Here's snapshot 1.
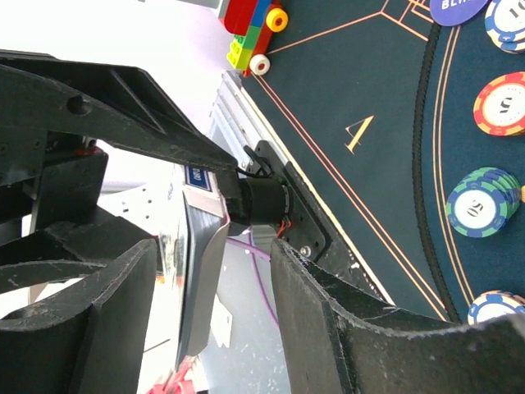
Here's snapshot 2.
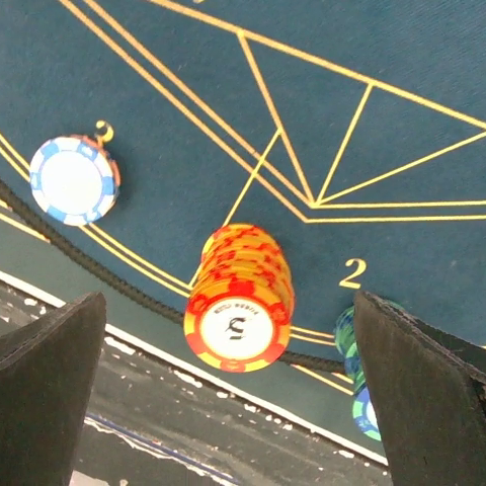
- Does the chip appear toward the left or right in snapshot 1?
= right
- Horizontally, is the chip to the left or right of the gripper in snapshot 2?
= left
